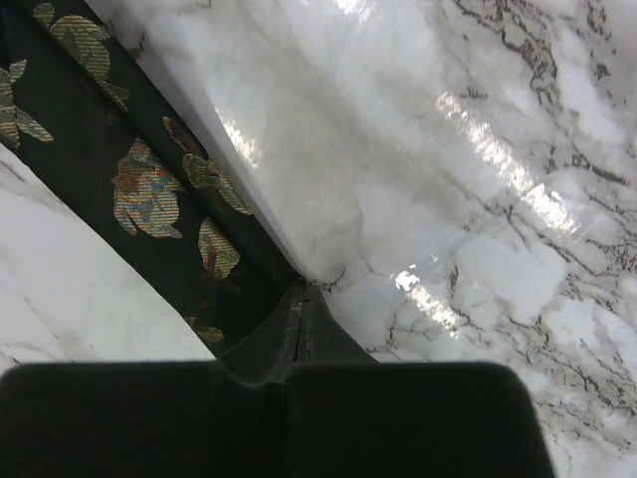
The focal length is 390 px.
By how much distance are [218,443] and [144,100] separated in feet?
0.374

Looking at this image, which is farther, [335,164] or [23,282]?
[23,282]

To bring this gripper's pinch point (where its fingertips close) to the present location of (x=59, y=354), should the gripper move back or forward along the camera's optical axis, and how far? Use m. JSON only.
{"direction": "forward", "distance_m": 0.031}

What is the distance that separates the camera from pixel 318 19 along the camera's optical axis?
0.114m

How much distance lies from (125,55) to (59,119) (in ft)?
0.099

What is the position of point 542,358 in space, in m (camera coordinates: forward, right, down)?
(0.156, 0.089, 0.047)

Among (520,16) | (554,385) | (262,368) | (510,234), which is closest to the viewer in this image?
(262,368)

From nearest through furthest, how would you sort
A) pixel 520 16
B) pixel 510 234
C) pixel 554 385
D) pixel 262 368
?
pixel 262 368, pixel 520 16, pixel 510 234, pixel 554 385

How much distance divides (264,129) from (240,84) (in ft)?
0.052

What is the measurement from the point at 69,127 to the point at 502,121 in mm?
137

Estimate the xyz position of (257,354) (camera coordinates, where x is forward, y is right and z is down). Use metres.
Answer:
(0.082, -0.013, 0.024)

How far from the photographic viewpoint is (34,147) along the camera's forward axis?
4.99 inches

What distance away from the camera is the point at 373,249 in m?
0.143

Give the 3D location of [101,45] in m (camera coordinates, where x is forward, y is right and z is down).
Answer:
(0.116, -0.066, -0.059)

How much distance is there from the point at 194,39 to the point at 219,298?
8.7cm

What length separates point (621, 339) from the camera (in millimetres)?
149

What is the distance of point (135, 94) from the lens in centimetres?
12.1

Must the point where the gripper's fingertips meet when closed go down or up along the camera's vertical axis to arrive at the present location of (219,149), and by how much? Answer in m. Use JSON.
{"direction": "up", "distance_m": 0.051}

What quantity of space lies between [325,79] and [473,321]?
10.4 cm

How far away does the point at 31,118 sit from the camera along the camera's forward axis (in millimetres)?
123

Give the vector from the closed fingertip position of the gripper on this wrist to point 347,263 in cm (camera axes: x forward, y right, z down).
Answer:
(-0.3, 1.6, -1.1)

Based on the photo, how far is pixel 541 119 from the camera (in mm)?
119

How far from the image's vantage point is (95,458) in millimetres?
29

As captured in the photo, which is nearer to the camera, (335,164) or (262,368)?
(262,368)

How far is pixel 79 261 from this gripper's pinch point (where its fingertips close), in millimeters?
93

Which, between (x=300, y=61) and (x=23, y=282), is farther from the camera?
(x=23, y=282)

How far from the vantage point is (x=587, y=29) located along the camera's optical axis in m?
0.109
